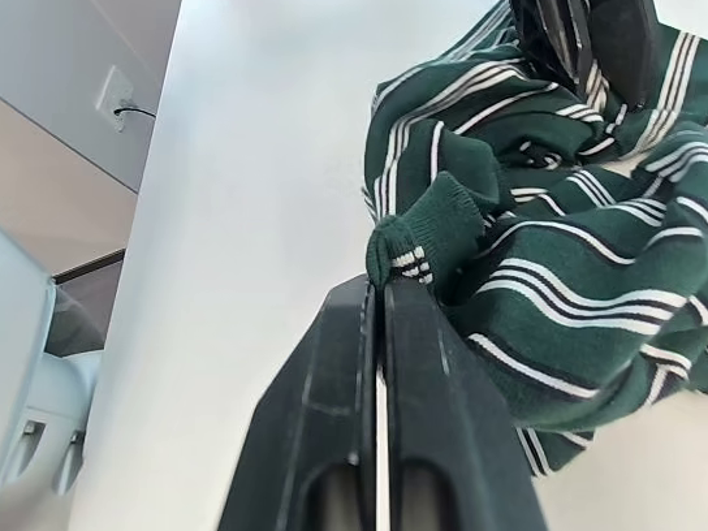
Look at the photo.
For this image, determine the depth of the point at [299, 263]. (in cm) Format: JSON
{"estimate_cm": 22.2}
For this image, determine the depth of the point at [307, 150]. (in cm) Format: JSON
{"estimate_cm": 27.4}
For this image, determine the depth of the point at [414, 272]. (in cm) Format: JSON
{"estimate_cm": 9.7}
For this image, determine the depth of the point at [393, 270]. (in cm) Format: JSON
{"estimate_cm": 9.4}
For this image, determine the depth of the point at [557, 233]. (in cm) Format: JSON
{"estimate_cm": 11.2}
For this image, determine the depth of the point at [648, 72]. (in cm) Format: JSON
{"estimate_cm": 16.4}
